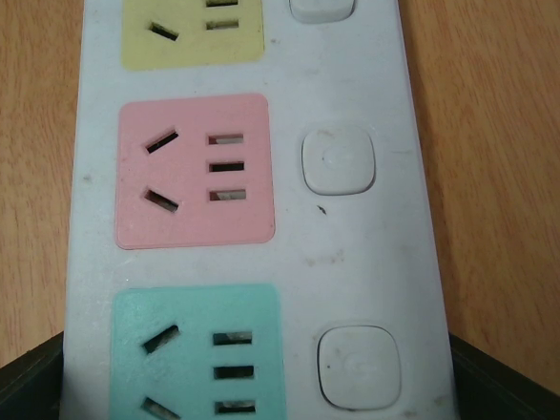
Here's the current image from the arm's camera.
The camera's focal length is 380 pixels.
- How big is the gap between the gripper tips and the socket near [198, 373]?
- 27 millimetres.
